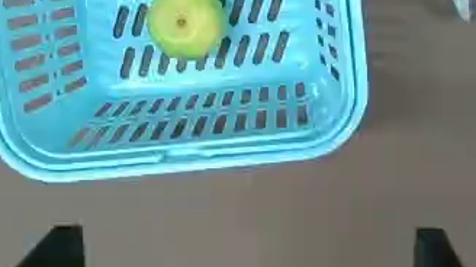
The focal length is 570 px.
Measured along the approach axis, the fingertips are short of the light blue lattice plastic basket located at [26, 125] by 33cm.
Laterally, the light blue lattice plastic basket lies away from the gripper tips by 22cm left.
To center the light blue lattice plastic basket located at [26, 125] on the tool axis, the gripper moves 22cm left and 6cm down.
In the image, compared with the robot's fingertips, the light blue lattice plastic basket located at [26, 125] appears higher.
